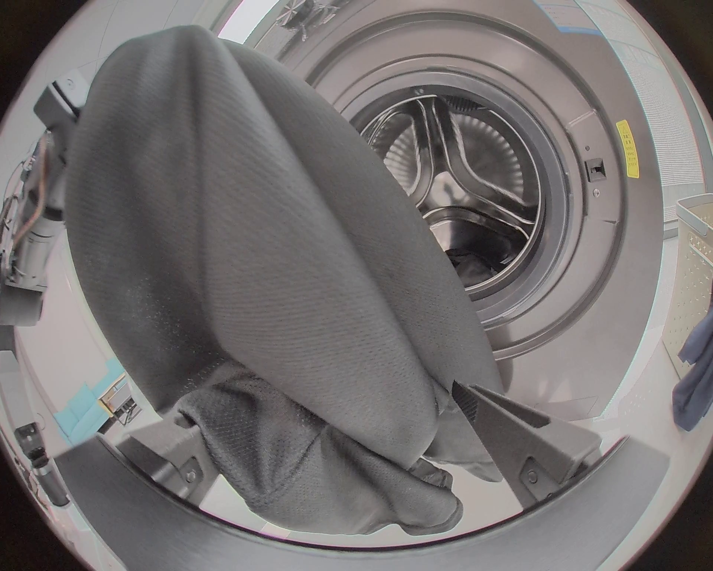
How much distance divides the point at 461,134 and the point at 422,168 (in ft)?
0.40

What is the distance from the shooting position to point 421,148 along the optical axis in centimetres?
38.2

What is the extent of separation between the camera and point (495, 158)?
32.1cm

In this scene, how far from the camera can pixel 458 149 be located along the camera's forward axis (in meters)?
0.34

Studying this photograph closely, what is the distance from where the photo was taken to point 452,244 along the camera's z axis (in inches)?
18.41

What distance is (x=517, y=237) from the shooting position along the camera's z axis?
0.37m

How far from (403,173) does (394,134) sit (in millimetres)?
107

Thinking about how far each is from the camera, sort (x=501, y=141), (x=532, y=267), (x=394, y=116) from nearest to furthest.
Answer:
(x=532, y=267)
(x=501, y=141)
(x=394, y=116)

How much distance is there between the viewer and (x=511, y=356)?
8.59 inches

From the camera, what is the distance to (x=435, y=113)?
1.075 ft

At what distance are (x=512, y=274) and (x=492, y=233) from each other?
0.24m

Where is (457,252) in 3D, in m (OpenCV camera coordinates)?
(0.228, -0.074, 0.404)

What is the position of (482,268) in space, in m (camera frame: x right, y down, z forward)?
(0.243, -0.032, 0.333)

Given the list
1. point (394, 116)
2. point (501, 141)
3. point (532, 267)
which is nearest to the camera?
point (532, 267)

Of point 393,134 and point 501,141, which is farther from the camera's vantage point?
point 393,134

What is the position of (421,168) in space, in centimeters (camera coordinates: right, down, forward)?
(15.3, -27.6, 40.2)

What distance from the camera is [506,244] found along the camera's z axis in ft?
1.29

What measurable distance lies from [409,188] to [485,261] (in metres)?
0.26

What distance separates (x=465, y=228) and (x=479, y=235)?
0.04m

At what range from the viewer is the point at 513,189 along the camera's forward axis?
333 millimetres

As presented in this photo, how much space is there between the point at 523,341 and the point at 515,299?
0.231 ft

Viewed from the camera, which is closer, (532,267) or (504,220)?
(532,267)
